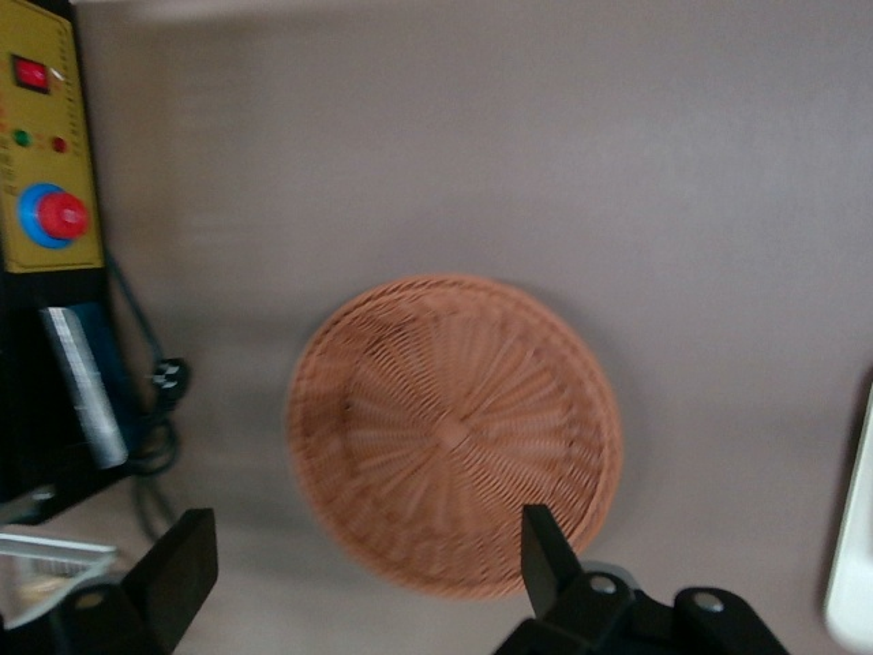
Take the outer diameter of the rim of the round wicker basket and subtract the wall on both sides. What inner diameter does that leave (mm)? 273
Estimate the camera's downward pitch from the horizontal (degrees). 74
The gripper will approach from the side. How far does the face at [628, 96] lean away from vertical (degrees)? 90
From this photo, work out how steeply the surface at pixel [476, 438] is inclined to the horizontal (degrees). 1
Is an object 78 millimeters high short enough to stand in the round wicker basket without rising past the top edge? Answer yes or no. No
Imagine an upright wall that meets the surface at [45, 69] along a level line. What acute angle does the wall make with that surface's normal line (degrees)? 89
